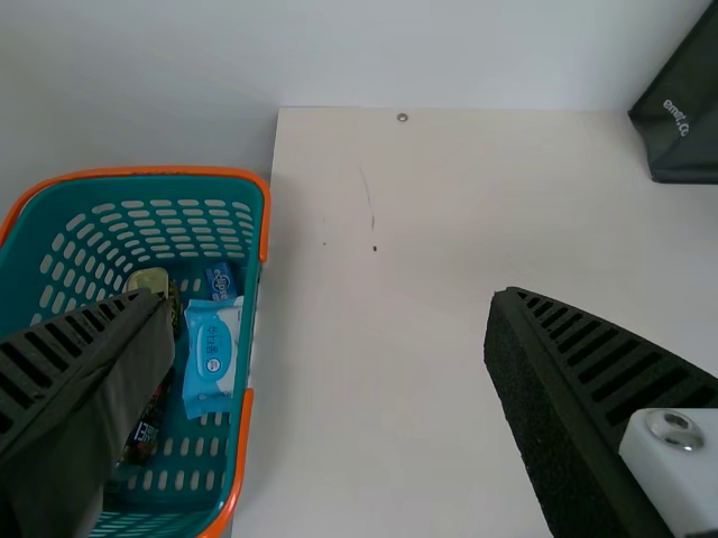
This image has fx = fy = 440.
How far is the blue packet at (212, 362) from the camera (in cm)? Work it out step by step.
True span ~ 13.9 cm
Edges: (212, 412), (213, 301)
Apparent span = sqrt((213 - 212)**2 + (412 - 301)**2) = 111 px
Distance from the camera = focal length * true span / apparent span = 440 * 13.9 / 111 = 55.1 cm
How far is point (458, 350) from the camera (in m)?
0.449
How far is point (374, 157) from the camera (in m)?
0.562
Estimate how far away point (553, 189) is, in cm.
54.1
